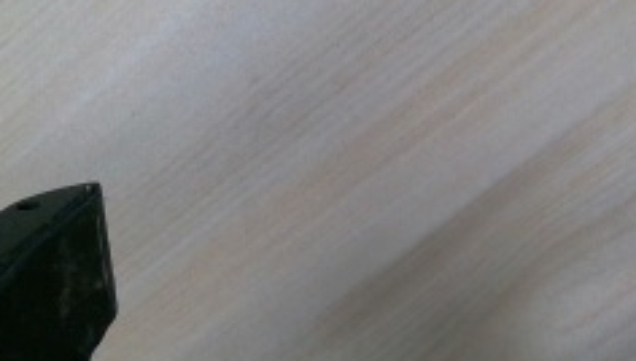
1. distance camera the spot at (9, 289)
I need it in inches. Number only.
2.7
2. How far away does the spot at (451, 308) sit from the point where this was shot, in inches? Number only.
5.4
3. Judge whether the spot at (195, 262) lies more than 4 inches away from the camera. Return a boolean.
true
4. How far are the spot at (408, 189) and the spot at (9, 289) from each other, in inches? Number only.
3.6
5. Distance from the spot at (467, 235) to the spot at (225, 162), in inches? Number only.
2.4
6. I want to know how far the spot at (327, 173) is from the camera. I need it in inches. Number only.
5.6
